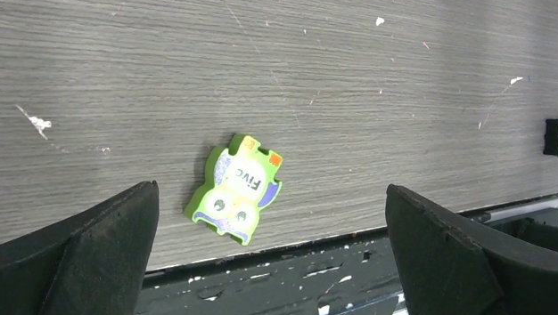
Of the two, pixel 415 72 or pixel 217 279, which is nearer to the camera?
pixel 217 279

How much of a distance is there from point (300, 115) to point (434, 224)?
213 mm

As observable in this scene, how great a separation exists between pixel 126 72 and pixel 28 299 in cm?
19.2

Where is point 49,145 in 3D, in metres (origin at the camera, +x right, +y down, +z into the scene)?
(-0.134, -0.007, 0.223)

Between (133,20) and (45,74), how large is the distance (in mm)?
61

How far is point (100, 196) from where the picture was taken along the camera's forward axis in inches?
9.42

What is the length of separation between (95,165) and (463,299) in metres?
0.22

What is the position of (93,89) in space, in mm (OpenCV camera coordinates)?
(-113, -41, 231)

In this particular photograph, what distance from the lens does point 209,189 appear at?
0.846 feet

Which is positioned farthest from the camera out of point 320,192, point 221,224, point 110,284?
point 320,192

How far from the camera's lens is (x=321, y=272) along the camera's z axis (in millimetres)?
334

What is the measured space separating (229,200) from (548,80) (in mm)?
474

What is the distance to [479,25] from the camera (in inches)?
16.41

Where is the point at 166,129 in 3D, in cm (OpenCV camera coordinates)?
(-7.5, -1.9, 25.6)

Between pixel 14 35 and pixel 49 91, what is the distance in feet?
0.11

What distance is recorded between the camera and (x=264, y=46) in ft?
0.94

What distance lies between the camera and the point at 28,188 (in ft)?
0.72

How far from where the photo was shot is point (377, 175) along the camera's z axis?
359mm

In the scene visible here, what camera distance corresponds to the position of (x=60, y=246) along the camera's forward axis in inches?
3.32

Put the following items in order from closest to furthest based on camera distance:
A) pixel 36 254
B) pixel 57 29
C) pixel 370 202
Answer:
1. pixel 36 254
2. pixel 57 29
3. pixel 370 202

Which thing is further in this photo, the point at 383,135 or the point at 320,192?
the point at 383,135

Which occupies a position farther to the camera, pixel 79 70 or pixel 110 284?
pixel 79 70

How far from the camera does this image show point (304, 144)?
314 mm
